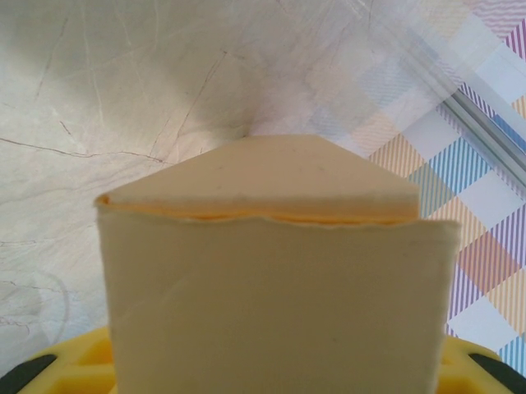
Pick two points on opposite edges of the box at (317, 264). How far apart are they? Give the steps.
True size: about 5.3 cm
Edges: (103, 264), (454, 264)
Size in the image = 454 - 103 = 351 px
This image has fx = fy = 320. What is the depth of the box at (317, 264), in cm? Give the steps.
Depth = focal length * true size / size in the image = 320 * 5.3 / 351 = 4.8 cm
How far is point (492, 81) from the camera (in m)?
0.554
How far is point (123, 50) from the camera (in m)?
0.084
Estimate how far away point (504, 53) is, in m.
0.500
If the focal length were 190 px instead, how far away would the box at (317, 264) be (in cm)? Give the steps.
Depth = focal length * true size / size in the image = 190 * 5.3 / 351 = 2.9 cm
